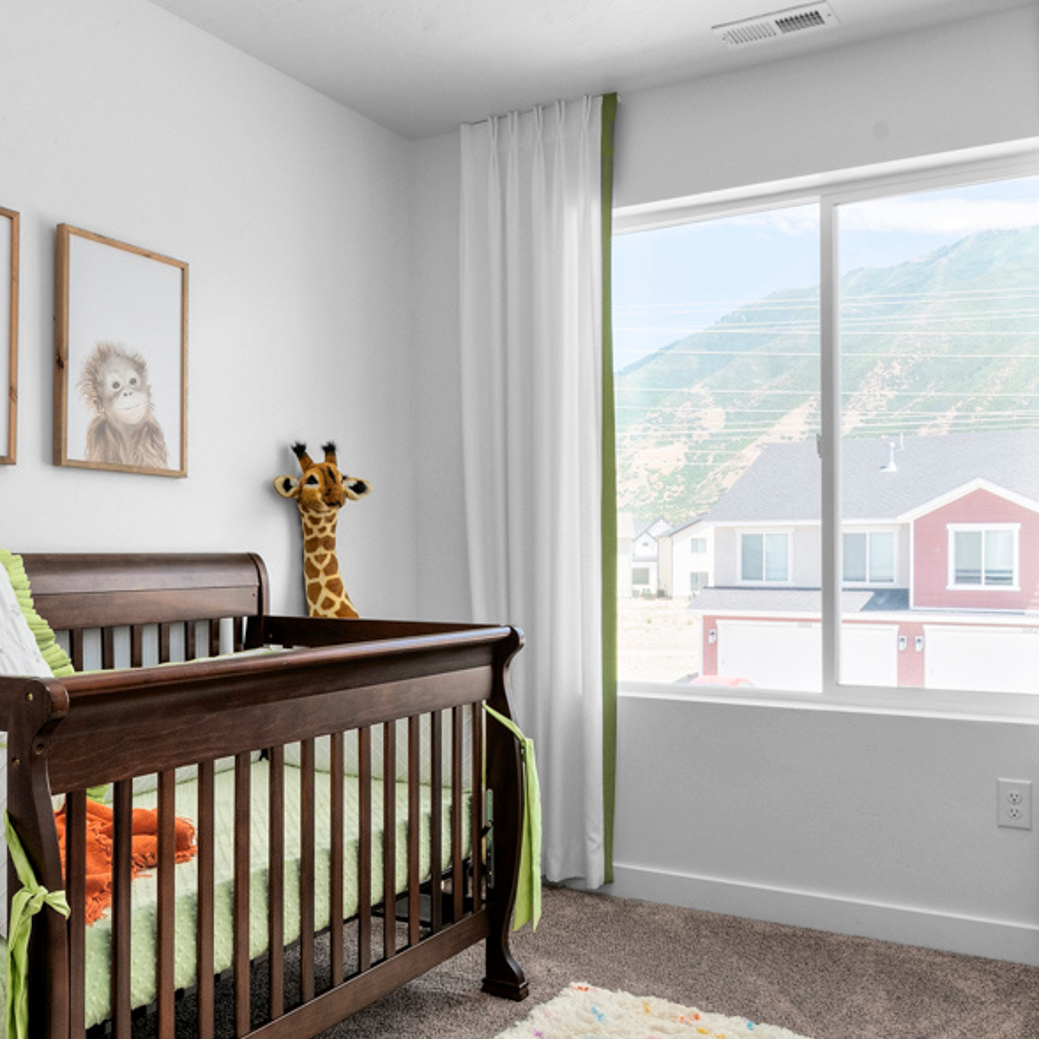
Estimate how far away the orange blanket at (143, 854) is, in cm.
188.7
